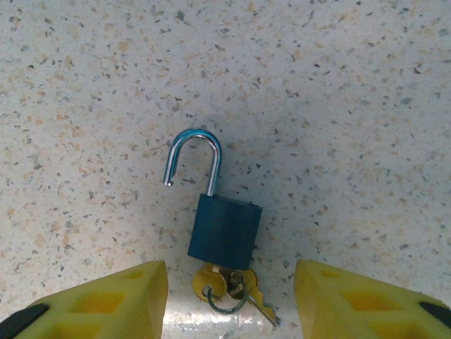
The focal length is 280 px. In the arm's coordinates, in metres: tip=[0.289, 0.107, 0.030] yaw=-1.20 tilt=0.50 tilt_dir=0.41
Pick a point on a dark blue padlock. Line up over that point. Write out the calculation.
Dark blue padlock: at (224, 229)
Spot straight below the gripper: (230, 267)
Offset right in the image: about -0.002 m
Offset up in the image: about 0.014 m
Image right, in the arm's axes = (cos(yaw), sin(yaw)) = (cos(-1.20), sin(-1.20)) = (0.362, -0.932)
Image up, in the arm's axes = (-sin(yaw), cos(yaw)) = (0.932, 0.362)
Move = offset right * image right + offset up * image up = -0.002 * (0.362, -0.932) + 0.014 * (0.932, 0.362) = (0.012, 0.007) m
New position = tip + move = (0.289, 0.107) + (0.012, 0.007) = (0.301, 0.114) m
Length of the move = sqrt(0.012^2 + 0.007^2) = 0.014 m
Lined up before the move (within 0.02 m)? 0.014 < 0.02, so yes
